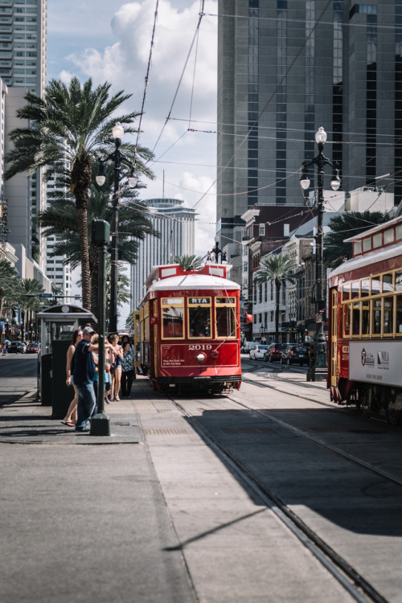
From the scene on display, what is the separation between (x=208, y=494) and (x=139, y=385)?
843 inches

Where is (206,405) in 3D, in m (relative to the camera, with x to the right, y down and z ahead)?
(0.13, 2.57, 20.03)

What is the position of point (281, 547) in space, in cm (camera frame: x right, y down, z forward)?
(63, 192, 634)

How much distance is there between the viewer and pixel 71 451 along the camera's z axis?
11.6 meters

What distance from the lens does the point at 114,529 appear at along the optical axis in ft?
22.6

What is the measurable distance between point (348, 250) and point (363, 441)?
43.1 m

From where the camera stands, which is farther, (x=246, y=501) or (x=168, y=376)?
(x=168, y=376)

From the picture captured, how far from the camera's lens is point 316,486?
352 inches

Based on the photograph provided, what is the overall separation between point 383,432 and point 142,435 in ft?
13.9

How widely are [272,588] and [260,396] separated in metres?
17.5

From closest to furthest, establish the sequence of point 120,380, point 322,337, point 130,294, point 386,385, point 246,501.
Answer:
point 246,501 < point 386,385 < point 120,380 < point 322,337 < point 130,294

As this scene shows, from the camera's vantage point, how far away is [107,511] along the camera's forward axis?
7.59 meters

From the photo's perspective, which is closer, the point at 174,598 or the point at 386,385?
the point at 174,598

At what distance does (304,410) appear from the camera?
60.3 ft

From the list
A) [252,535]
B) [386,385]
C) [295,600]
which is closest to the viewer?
[295,600]

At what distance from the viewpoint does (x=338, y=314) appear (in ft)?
60.0

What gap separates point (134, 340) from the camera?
3631 centimetres

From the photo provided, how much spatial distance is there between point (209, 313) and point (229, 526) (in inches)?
619

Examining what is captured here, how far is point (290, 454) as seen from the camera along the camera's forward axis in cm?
1138

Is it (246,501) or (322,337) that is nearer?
(246,501)

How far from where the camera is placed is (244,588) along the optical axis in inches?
208

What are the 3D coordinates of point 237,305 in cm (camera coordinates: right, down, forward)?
(104, 13, 2303)

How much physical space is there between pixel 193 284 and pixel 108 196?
1852cm
